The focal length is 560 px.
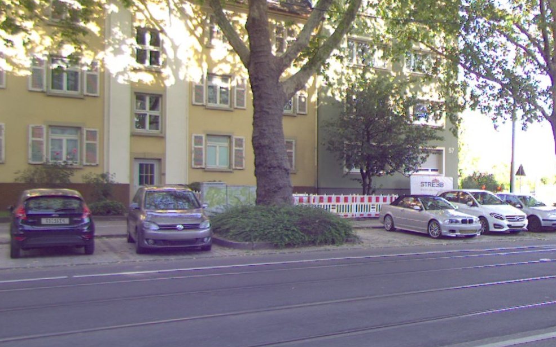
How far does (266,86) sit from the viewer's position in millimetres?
16637

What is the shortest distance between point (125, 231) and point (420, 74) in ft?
56.1

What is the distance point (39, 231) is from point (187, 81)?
51.8 ft

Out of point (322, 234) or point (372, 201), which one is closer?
point (322, 234)

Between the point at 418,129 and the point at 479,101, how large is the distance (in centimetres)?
441

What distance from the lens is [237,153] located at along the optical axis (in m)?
28.7

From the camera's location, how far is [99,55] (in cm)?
2634

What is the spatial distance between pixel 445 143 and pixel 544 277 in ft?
85.4

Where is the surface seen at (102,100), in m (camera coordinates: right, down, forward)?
(-7.60, -3.08, 26.32)

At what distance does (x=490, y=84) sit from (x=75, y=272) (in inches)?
667

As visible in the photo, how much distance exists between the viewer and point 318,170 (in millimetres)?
30072

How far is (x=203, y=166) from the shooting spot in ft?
92.0

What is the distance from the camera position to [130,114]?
26.8 m

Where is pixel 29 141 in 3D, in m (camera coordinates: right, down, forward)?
(-10.13, -1.23, 25.18)

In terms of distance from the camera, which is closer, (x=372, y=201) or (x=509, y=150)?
(x=372, y=201)

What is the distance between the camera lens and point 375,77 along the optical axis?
3161cm

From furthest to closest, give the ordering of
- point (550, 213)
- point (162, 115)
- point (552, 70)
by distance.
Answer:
point (162, 115) > point (552, 70) > point (550, 213)

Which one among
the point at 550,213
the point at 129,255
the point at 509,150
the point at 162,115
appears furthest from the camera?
the point at 509,150

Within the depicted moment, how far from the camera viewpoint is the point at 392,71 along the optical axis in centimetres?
3198

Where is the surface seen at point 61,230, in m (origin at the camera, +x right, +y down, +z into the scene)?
(-4.66, 1.22, 13.17)

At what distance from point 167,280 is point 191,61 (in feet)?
66.5

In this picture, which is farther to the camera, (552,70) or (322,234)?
(552,70)

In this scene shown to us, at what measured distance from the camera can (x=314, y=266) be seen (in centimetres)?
1019
